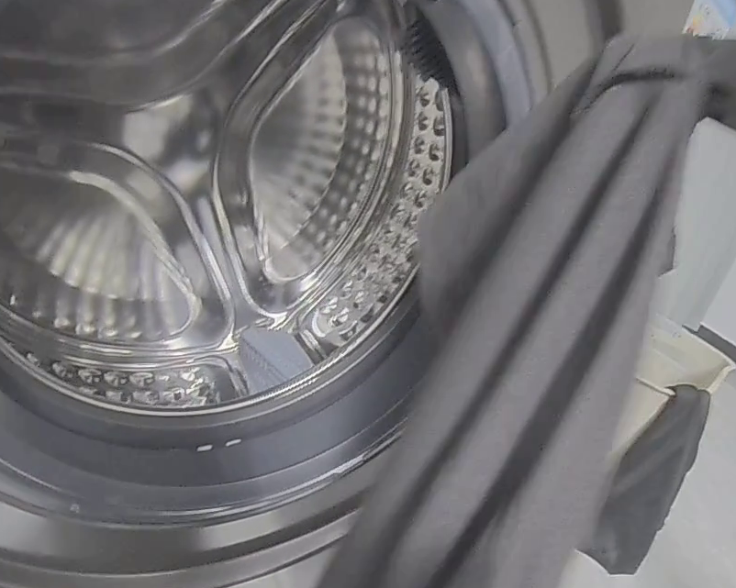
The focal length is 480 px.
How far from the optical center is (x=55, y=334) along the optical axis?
438mm

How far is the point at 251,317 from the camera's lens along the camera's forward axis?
55.2 cm

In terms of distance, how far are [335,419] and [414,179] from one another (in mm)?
299

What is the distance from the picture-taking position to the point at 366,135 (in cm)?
53.4

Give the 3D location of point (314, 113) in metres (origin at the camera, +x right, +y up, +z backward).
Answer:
(-0.060, 0.193, -0.502)

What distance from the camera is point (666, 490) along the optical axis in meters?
0.483

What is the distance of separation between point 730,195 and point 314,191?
1810 mm

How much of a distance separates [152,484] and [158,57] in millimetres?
347

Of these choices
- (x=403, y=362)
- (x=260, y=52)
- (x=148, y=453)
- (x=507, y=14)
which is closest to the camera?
(x=507, y=14)

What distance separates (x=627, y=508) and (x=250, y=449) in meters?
0.479

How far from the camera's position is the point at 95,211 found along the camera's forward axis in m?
0.429

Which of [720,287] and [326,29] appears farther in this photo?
[720,287]

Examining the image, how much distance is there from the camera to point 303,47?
45.4cm

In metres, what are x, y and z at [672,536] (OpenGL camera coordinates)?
(0.591, -0.468, -0.732)

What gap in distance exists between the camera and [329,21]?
45.7 cm

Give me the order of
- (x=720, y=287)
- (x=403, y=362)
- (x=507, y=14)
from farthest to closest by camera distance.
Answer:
(x=720, y=287) > (x=403, y=362) > (x=507, y=14)

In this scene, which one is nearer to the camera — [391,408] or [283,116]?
[391,408]

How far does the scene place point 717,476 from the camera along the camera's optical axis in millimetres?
967

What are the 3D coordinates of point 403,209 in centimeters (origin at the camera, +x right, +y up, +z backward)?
(3.8, 9.4, -52.6)

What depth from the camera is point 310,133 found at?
510mm

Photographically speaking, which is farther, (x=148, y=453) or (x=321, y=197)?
(x=321, y=197)

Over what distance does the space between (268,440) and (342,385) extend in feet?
0.221

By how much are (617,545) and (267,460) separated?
1.590 feet
